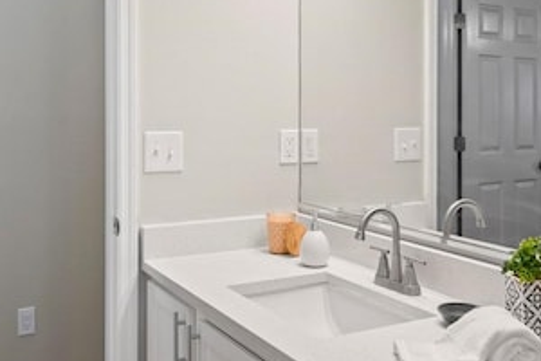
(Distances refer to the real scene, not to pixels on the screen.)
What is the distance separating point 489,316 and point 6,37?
2.28 meters

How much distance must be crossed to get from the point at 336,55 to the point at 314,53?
0.11m

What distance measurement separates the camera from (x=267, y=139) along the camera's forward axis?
7.50ft

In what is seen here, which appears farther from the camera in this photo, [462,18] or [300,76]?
[300,76]

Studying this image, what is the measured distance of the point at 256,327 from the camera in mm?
1516

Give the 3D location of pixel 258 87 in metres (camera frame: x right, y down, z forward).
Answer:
(-0.04, -0.30, 2.25)

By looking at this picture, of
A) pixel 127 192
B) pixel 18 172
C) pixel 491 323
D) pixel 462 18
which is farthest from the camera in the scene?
pixel 18 172

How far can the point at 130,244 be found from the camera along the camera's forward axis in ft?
6.87

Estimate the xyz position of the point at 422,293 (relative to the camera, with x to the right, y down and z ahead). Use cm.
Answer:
(37, 27, 175)

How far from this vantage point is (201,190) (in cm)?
218

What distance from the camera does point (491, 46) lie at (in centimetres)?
166

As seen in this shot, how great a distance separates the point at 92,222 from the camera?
3.08 meters

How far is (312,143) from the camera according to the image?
229 centimetres

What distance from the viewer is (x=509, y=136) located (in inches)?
64.4

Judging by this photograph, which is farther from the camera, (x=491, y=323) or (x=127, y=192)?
(x=127, y=192)

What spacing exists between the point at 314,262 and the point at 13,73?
1.59 m

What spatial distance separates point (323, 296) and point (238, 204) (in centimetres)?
44

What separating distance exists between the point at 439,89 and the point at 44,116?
1776mm

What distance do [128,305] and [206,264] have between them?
10.8 inches

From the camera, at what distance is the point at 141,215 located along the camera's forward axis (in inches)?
82.8

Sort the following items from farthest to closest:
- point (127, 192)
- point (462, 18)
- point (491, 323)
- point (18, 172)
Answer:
1. point (18, 172)
2. point (127, 192)
3. point (462, 18)
4. point (491, 323)

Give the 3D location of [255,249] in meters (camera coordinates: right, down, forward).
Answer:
(-0.05, 0.21, 2.25)

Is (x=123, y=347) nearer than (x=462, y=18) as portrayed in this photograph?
No
